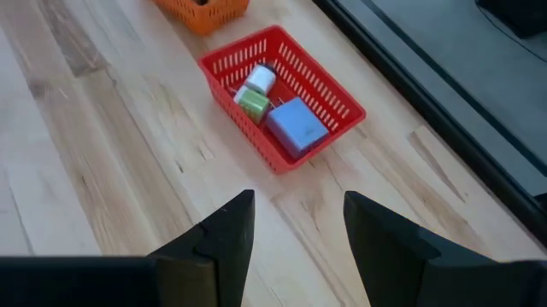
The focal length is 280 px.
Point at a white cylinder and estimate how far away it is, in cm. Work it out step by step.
Location: (261, 79)
Opposite edges: (251, 73), (272, 86)
Size in pixels = √((272 - 251)² + (86 - 73)²) = 25 px
Real size ≈ 2.8 cm
Distance = focal length × real size / size in pixels = 280 × 2.8 / 25 = 31.4 cm
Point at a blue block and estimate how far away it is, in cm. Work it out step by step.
Location: (293, 123)
Opposite edges: (279, 139), (312, 112)
Size in pixels = √((312 - 279)² + (139 - 112)²) = 43 px
Real size ≈ 4.8 cm
Distance = focal length × real size / size in pixels = 280 × 4.8 / 43 = 31.3 cm
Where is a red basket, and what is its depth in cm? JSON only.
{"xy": [268, 47], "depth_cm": 33.4}
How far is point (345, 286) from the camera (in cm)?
26.6
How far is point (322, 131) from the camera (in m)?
0.30
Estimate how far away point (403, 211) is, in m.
0.31
